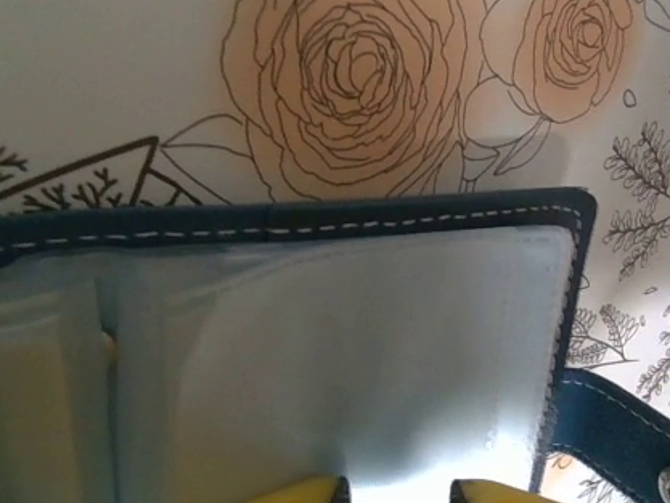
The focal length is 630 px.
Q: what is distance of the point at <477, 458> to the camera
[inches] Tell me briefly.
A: The distance between the lens and the point at <477, 458> is 4.4 inches.
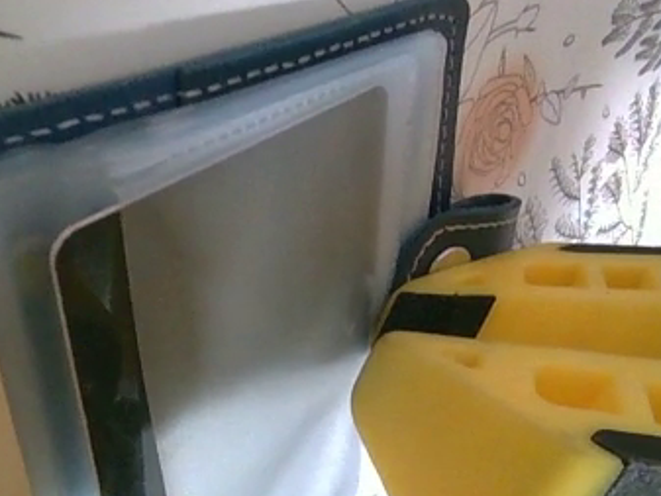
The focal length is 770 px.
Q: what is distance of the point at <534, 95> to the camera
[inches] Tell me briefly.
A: The distance between the lens and the point at <534, 95> is 6.2 inches.
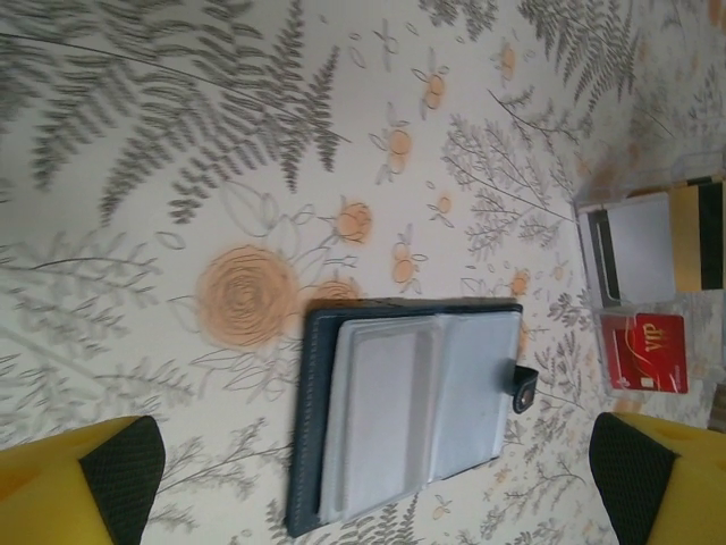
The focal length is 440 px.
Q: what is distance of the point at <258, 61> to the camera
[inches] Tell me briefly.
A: The distance between the lens and the point at <258, 61> is 6.3 inches.
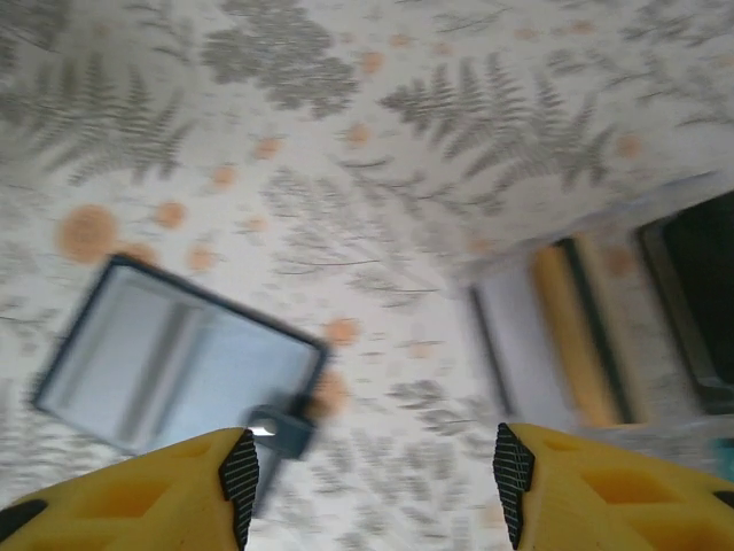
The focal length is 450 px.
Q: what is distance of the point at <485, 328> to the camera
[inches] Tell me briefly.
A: The distance between the lens and the point at <485, 328> is 10.2 inches.
